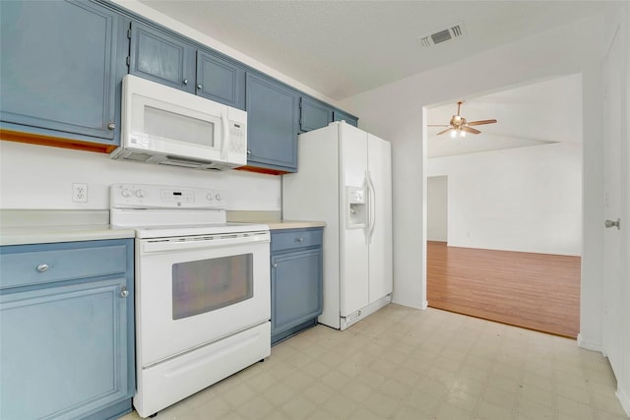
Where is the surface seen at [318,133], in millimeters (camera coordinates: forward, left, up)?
(2518, -32, 712)

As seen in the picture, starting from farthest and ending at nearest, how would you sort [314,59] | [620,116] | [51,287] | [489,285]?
[489,285] > [314,59] > [620,116] > [51,287]

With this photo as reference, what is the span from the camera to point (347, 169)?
7.91ft

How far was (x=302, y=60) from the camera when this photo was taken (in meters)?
2.70

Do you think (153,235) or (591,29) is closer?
(153,235)

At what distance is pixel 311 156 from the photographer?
2.56 m

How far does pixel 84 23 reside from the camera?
57.4 inches

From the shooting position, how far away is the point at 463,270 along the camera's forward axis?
4.58 metres

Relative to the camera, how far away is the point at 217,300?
65.0 inches

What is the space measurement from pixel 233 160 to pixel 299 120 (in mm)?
941

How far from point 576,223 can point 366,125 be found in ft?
18.8

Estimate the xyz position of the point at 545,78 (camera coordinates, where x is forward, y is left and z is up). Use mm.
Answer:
(2279, -1937, 1107)

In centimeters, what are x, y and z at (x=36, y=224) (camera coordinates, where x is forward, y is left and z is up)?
(151, 154, -8)

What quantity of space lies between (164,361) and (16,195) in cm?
120

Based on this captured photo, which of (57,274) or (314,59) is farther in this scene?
(314,59)

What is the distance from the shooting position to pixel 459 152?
7402 millimetres

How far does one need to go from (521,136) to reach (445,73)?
4.80m

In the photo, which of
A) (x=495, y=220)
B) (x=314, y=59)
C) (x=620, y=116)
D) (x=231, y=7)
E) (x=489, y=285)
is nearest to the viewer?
(x=620, y=116)

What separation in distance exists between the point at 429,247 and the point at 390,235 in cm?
496

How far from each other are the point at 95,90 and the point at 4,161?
60cm

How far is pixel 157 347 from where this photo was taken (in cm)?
139

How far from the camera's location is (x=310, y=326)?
2459 mm

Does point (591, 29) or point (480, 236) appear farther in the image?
point (480, 236)
